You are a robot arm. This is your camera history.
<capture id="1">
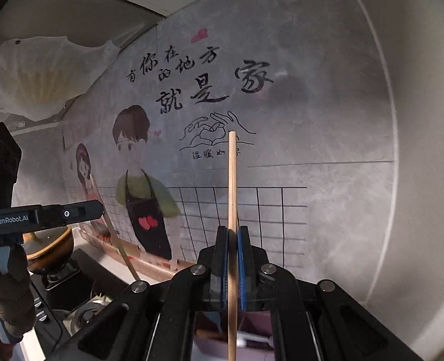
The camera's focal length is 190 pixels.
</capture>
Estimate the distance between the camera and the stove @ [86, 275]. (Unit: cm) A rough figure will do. approx. 55 centimeters
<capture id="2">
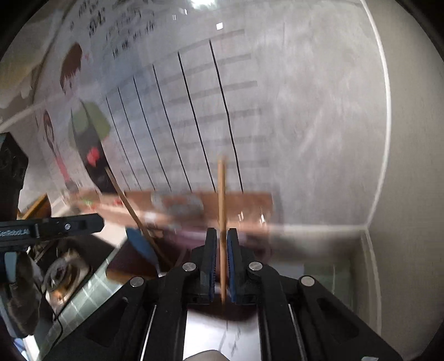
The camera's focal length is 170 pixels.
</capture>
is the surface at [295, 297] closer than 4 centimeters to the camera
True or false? false
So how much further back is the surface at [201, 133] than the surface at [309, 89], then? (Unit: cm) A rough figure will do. approx. 7 centimeters
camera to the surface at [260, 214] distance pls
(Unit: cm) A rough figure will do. approx. 24 centimeters
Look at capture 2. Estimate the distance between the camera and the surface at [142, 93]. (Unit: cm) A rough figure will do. approx. 19 centimeters
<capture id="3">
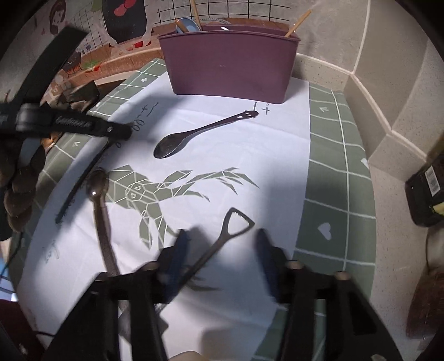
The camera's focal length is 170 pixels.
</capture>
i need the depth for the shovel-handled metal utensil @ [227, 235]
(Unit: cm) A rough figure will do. approx. 13 centimeters
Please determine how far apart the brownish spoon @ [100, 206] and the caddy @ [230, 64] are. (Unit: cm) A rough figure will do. approx. 23 centimeters
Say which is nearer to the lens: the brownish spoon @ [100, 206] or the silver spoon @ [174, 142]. the brownish spoon
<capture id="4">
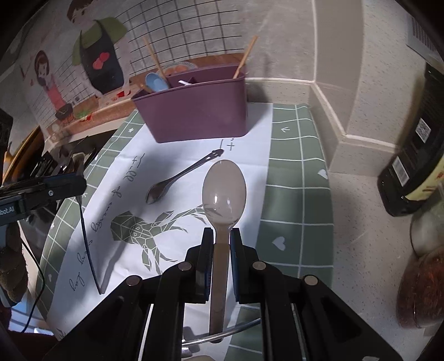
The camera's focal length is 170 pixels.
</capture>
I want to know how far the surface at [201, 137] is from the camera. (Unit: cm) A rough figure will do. approx. 29 centimeters
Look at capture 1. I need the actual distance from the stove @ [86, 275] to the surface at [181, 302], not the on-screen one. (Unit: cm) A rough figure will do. approx. 79 centimeters
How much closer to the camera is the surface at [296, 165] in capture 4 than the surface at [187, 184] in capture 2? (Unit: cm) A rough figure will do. 4 centimeters
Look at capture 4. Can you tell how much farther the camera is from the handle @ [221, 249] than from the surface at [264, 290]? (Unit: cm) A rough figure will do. approx. 4 centimeters
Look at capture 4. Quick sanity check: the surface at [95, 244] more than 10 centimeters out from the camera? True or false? true
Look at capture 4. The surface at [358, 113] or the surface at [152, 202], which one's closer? the surface at [358, 113]
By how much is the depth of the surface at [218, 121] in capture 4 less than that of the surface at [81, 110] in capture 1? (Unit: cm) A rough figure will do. 30 centimeters
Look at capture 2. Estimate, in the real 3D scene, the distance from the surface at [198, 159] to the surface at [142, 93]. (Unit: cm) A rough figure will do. approx. 13 centimeters
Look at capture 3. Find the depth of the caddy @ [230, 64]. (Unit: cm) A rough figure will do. approx. 18 centimeters
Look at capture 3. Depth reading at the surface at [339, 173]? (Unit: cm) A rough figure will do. approx. 15 centimeters
